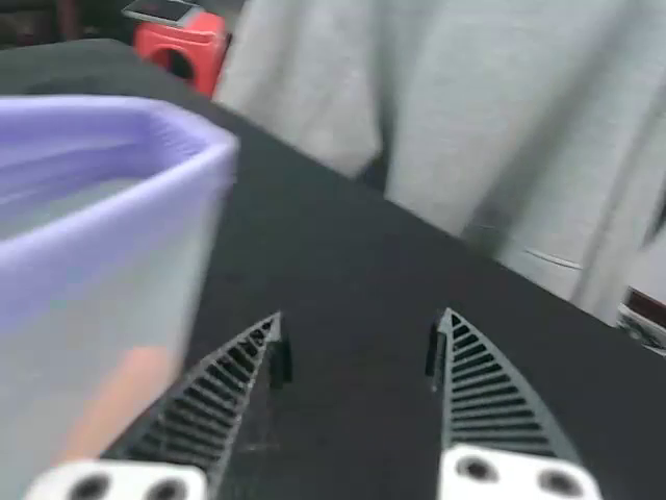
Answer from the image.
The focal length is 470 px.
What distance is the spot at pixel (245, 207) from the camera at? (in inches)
Estimated at 16.7 inches.
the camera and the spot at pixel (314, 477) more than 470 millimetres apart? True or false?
False.
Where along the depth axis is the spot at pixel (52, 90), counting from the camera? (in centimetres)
Looks like 50.3 centimetres.
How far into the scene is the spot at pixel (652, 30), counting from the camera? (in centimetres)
Around 41.3 centimetres.
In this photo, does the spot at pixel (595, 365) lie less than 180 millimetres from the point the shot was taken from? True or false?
False.
